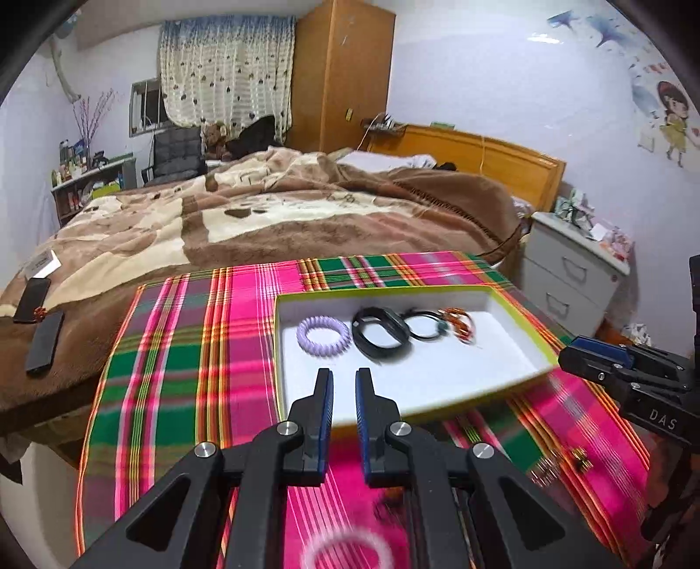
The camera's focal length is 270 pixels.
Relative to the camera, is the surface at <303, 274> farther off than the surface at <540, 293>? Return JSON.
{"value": false}
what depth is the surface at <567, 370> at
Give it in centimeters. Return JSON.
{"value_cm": 13.8}
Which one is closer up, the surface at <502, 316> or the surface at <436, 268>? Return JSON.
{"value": "surface at <502, 316>"}
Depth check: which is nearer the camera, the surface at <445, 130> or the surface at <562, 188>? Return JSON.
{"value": "surface at <562, 188>"}
